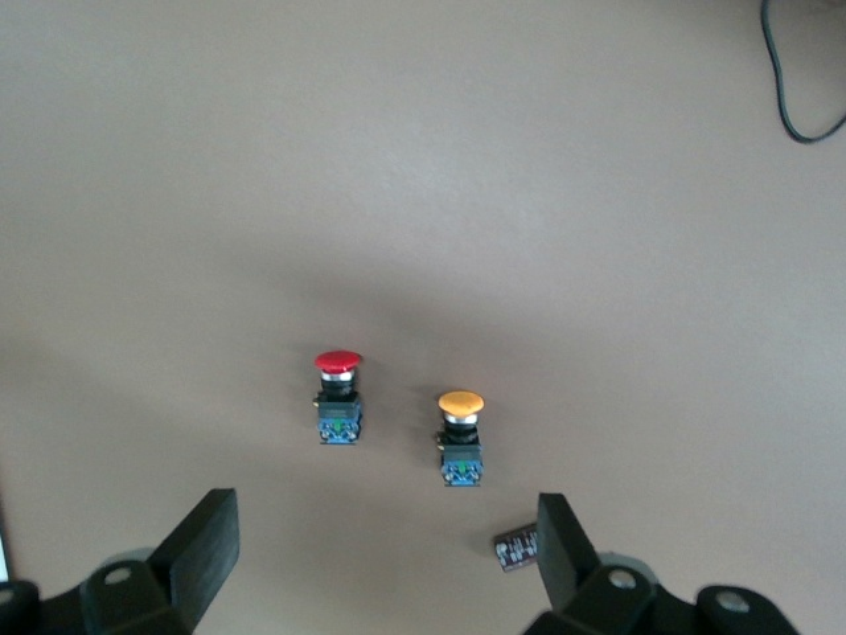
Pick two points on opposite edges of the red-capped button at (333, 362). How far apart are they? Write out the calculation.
Real size ≈ 3.7 cm
Endpoints: (315, 362), (358, 362)
Size in pixels = 358 - 315 = 43 px
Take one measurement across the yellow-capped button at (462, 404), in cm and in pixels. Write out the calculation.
Real size ≈ 3.8 cm
Endpoints: (439, 404), (483, 404)
Size in pixels = 483 - 439 = 44 px
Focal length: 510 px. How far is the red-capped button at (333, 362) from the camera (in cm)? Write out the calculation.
Distance from the camera = focal length · real size / size in pixels = 510 · 3.7 / 43 = 43.9 cm
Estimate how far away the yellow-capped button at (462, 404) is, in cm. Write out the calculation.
Distance from the camera = focal length · real size / size in pixels = 510 · 3.8 / 44 = 44.0 cm
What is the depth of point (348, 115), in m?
0.429
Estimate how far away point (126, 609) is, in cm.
9.7
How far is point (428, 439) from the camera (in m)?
0.477
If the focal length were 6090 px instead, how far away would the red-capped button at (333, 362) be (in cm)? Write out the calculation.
Distance from the camera = focal length · real size / size in pixels = 6090 · 3.7 / 43 = 524.0 cm
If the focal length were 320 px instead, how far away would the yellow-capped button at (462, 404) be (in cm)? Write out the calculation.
Distance from the camera = focal length · real size / size in pixels = 320 · 3.8 / 44 = 27.6 cm
